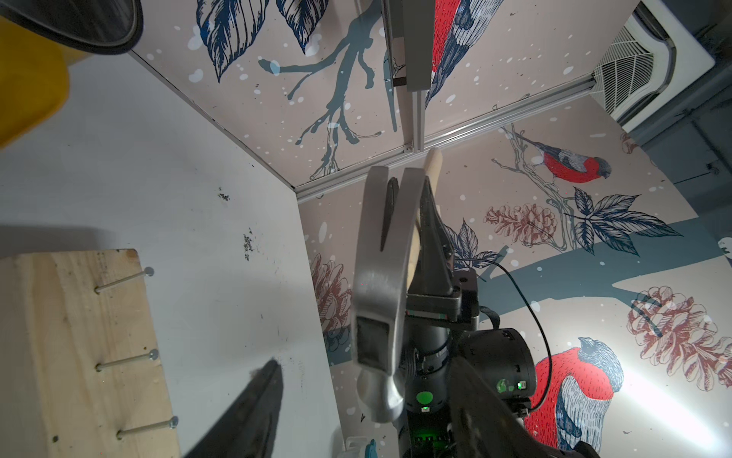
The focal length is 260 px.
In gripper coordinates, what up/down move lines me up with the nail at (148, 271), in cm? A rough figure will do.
Down: 3 cm.
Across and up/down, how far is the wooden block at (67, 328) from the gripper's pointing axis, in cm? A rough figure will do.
Left: 20 cm, down: 5 cm.
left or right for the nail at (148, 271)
Left.
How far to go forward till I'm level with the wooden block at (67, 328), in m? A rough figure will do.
0.07 m.
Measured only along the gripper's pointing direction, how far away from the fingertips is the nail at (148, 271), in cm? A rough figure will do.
10 cm.
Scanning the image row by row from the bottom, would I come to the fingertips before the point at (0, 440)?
No.
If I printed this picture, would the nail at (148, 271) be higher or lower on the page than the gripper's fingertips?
Higher.
